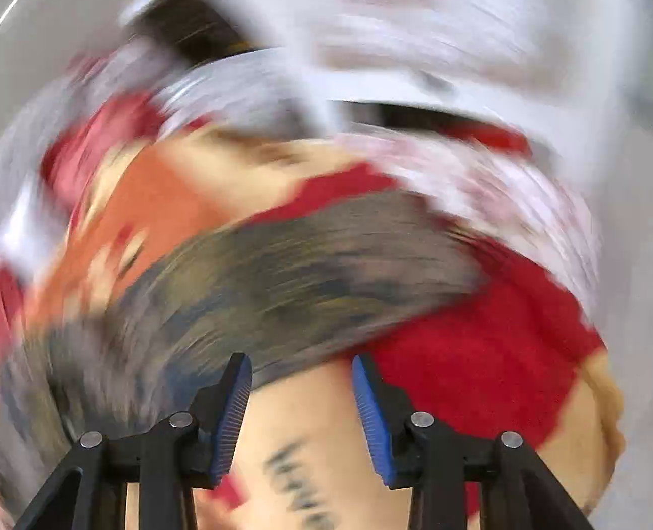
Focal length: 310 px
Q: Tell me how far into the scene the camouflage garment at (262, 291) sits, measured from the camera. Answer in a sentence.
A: The depth is 7.2 in.
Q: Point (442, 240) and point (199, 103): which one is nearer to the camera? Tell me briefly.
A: Point (442, 240), it seems.
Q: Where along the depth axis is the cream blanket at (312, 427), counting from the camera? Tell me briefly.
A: 5.5 in from the camera.
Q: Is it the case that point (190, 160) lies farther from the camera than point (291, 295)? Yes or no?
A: Yes.
